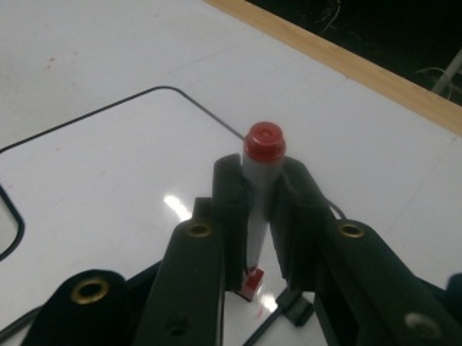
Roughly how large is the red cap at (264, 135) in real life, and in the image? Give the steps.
Physical size ≈ 1.1 cm
Edges: (264, 121), (264, 162)
Size in pixels = 162 - 121 = 41 px
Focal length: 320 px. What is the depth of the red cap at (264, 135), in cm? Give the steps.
Depth = focal length * physical size / size in pixels = 320 * 1.1 / 41 = 8.6 cm
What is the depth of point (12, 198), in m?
0.19
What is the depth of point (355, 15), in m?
1.67
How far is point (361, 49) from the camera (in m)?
1.71
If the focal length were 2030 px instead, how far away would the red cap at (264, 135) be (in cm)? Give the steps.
Depth = focal length * physical size / size in pixels = 2030 * 1.1 / 41 = 54.5 cm
